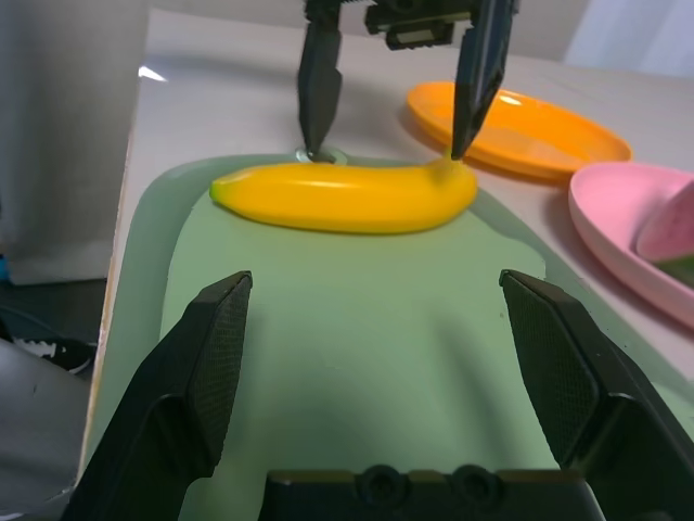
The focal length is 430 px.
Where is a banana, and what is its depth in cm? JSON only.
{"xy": [307, 195], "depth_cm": 20.8}
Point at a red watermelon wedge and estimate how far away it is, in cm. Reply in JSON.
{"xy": [658, 244], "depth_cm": 22.0}
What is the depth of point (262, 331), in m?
0.156
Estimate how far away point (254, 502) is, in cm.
11.2
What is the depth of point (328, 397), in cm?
14.0
